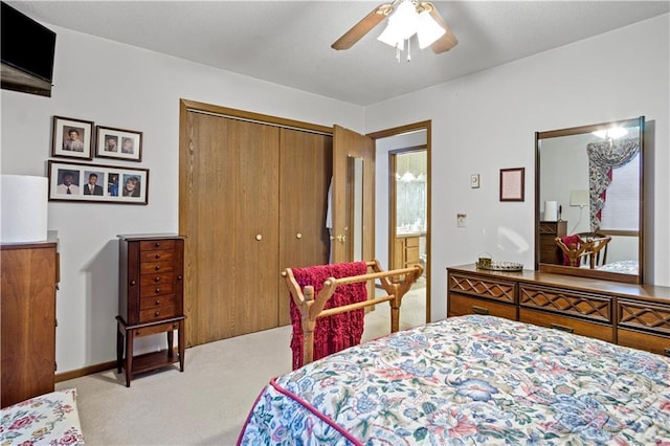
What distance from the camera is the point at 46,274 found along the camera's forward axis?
198 cm

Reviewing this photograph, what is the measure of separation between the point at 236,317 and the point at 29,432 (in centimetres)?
193

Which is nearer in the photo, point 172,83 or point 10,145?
point 10,145

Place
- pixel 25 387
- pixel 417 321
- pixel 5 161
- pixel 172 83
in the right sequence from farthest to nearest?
pixel 417 321, pixel 172 83, pixel 5 161, pixel 25 387

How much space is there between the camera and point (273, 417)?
1.13 m

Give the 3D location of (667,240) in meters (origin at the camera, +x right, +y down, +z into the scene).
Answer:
(2.12, 0.11, 2.36)

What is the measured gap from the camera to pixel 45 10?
2.36 meters

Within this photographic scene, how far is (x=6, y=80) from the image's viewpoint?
2.35 metres

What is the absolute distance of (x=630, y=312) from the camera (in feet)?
6.89

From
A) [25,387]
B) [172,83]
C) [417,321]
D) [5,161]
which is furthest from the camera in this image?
[417,321]

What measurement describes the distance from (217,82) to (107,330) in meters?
2.27

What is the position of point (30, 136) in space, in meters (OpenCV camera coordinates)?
(-2.06, -0.58, 2.51)

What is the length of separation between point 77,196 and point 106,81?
89 cm

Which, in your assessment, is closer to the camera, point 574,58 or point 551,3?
point 551,3

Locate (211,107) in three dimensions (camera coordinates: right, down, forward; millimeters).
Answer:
(-1105, -1039, 3328)

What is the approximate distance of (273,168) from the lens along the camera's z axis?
382 cm

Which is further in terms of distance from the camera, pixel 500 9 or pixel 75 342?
pixel 75 342

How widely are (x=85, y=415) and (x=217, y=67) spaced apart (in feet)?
9.21

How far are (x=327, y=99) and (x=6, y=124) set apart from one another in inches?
110

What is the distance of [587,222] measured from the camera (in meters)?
2.70

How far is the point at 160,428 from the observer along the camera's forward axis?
2064mm

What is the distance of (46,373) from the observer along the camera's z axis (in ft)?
6.61

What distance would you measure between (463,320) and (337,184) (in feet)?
7.68
